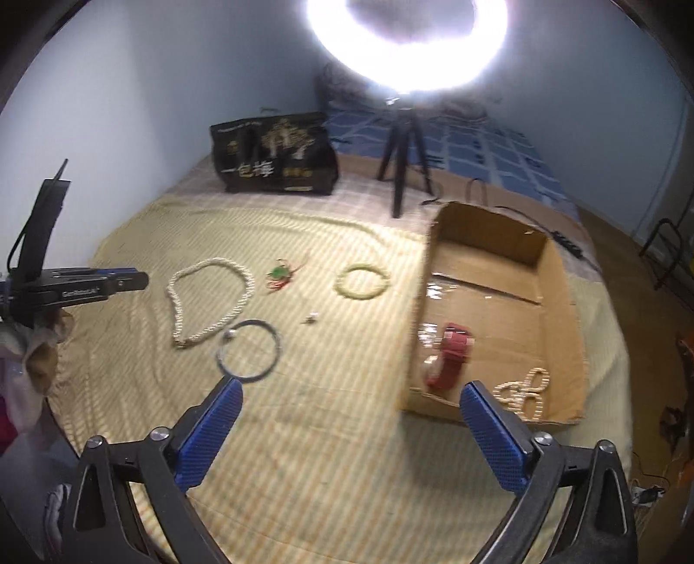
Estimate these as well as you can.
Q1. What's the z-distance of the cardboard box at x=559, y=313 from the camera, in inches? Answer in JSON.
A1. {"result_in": 9.3}

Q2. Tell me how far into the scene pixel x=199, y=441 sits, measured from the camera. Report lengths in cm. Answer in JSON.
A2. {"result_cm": 6.7}

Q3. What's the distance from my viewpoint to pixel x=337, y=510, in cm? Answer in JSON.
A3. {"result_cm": 16.9}

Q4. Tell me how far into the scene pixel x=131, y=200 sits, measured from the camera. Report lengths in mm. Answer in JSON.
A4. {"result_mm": 426}

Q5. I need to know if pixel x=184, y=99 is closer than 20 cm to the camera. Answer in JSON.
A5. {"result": false}

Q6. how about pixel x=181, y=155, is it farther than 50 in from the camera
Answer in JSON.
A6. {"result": false}

